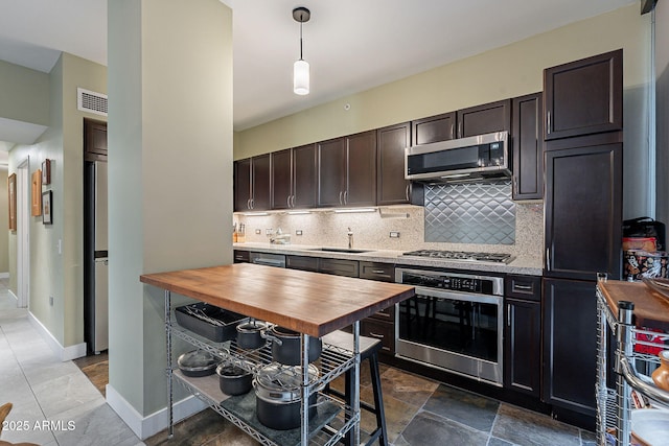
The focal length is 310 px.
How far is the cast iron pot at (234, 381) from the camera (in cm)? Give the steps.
Opposite edges: (218, 378), (253, 378)
Actual span ≈ 17.8 cm
Span in the image = 253 - 218 = 35 px
Depth = focal length · actual span / span in the image = 310 · 17.8 / 35 = 157.7 cm
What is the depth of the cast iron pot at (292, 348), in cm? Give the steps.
Opposite edges: (263, 335), (321, 353)
Actual span ≈ 23.6 cm
Span in the image = √((321 - 263)² + (353 - 335)²) = 61 px
Depth = focal length · actual span / span in the image = 310 · 23.6 / 61 = 119.9 cm
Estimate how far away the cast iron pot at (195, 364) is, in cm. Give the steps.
Opposite edges: (177, 362), (218, 362)
Actual span ≈ 24.5 cm
Span in the image = 218 - 177 = 41 px
Depth = focal length · actual span / span in the image = 310 · 24.5 / 41 = 185.2 cm
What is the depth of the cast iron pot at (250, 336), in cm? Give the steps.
Opposite edges: (250, 319), (250, 349)
Actual span ≈ 14.8 cm
Span in the image = 349 - 319 = 30 px
Depth = focal length · actual span / span in the image = 310 · 14.8 / 30 = 152.9 cm
